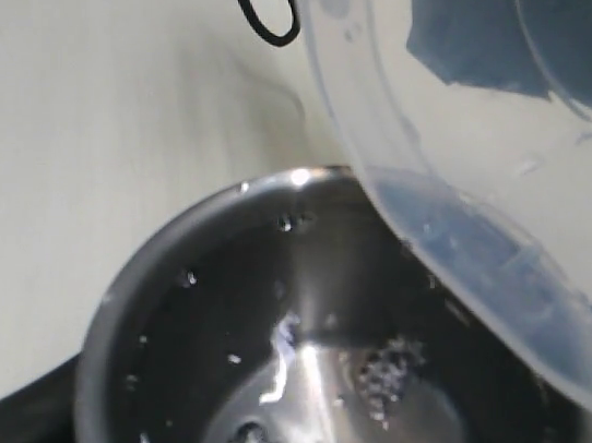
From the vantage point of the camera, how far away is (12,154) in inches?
8.69

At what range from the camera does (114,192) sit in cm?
20.6

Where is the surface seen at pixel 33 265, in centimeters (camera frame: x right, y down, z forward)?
(-8.8, 1.5, 18.5)

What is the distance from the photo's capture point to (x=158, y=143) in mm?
225

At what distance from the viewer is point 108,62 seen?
264mm

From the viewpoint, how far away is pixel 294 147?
0.223 m

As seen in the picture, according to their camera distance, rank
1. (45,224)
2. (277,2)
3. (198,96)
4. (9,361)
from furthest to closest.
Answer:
(277,2) → (198,96) → (45,224) → (9,361)

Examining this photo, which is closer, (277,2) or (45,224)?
(45,224)

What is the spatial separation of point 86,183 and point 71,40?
10.8 cm

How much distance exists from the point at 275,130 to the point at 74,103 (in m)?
0.091

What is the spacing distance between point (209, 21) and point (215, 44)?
23 mm

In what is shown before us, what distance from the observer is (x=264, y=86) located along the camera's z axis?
251mm

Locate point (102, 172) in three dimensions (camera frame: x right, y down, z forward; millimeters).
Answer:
(-76, -19, 214)

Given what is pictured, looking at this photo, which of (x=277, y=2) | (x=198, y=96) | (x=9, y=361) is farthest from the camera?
(x=277, y=2)

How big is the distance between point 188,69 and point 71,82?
0.175 feet

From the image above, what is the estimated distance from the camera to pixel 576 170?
212mm

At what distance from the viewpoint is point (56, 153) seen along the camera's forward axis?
22.1cm

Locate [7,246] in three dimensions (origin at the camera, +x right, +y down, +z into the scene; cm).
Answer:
(-9.9, 0.8, 19.0)

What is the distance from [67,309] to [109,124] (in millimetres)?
91

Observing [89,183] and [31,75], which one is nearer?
[89,183]

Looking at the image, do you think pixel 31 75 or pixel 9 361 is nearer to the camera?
pixel 9 361

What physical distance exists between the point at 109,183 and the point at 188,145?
0.035m

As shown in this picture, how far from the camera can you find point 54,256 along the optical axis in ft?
0.614
